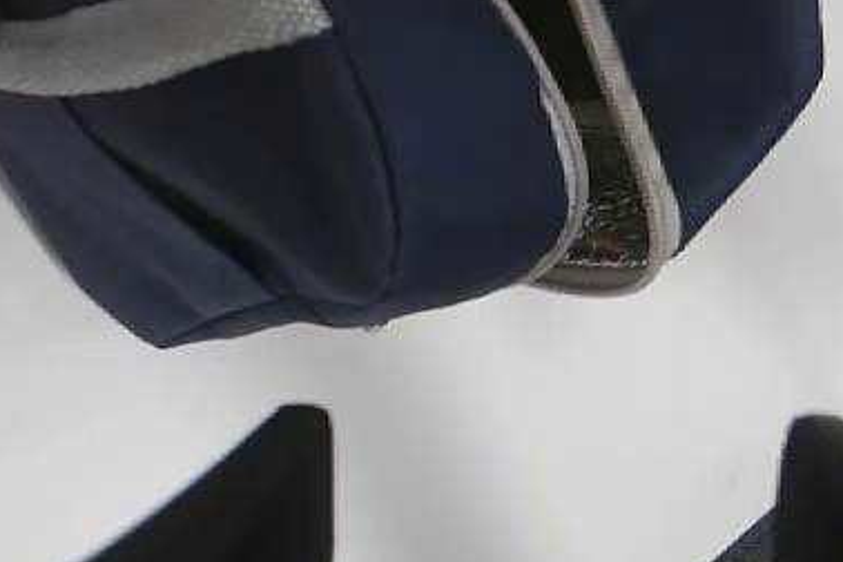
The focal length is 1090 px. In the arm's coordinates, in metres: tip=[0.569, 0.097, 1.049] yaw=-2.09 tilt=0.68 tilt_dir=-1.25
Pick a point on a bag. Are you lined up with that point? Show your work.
Bag: pixel (331, 27)
Spot straight below the gripper: (154, 410)
Gap right in the image ~ -0.014 m (as if seen from straight overhead; perspective puts the point's pixel right of the landing spot)
Gap up in the image ~ 0.065 m
Image right, in the arm's axes = (cos(yaw), sin(yaw)) = (cos(-2.09), sin(-2.09)) = (-0.496, -0.868)
Image up, in the arm's axes = (-sin(yaw), cos(yaw)) = (0.868, -0.496)
Move = gap right * image right + gap up * image up = -0.014 * (-0.496, -0.868) + 0.065 * (0.868, -0.496) = (0.063, -0.020) m
Goal = tip + move = (0.569, 0.097) + (0.063, -0.020) = (0.632, 0.077) m
Distance to move = sqrt(0.063**2 + (-0.020)**2) = 0.066 m
Lined up (within 0.02 m)? 0.066 >= 0.02, so no
